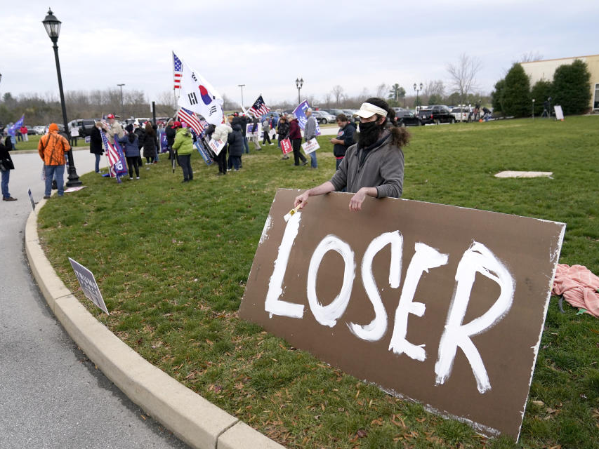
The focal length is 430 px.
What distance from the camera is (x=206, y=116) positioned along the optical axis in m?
12.7

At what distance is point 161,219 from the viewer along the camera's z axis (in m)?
8.38

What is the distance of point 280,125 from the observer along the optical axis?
1775cm

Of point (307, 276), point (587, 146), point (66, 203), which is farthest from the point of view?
point (587, 146)

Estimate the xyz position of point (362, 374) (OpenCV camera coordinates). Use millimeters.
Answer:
(466, 1105, 3190)

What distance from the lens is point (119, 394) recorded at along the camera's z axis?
341 centimetres

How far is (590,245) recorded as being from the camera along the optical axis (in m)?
5.88

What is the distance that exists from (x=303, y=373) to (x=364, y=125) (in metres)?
2.03

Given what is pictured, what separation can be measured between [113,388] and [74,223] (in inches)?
234

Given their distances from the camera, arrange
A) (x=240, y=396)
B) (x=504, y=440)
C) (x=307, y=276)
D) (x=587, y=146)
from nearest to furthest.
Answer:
(x=504, y=440) → (x=240, y=396) → (x=307, y=276) → (x=587, y=146)

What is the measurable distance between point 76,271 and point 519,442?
4366 mm

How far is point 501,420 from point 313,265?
176 centimetres

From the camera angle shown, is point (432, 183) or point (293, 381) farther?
point (432, 183)

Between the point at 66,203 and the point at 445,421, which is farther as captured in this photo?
the point at 66,203

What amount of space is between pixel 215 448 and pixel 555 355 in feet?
8.82

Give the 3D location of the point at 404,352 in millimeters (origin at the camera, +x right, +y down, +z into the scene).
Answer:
(721, 883, 2985)

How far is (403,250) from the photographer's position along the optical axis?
315 cm

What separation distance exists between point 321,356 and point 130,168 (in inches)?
503

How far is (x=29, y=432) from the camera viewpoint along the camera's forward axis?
9.76 ft

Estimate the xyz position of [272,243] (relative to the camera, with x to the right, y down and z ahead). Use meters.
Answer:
(-0.25, 0.17, 4.07)

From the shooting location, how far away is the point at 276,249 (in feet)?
13.2

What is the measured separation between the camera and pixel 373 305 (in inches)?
127

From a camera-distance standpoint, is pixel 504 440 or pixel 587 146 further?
pixel 587 146
